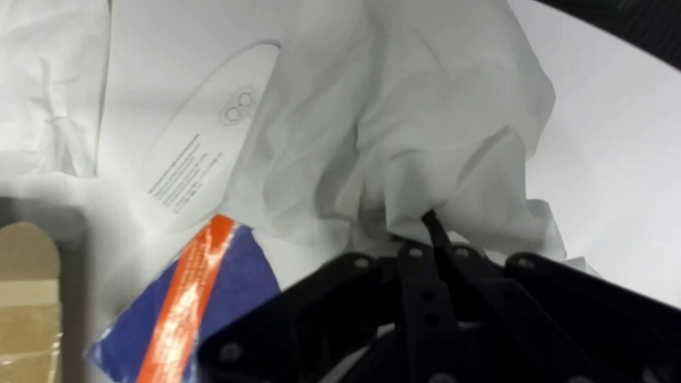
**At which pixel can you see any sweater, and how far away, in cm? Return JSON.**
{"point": null, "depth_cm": null}

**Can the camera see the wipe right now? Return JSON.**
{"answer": true}

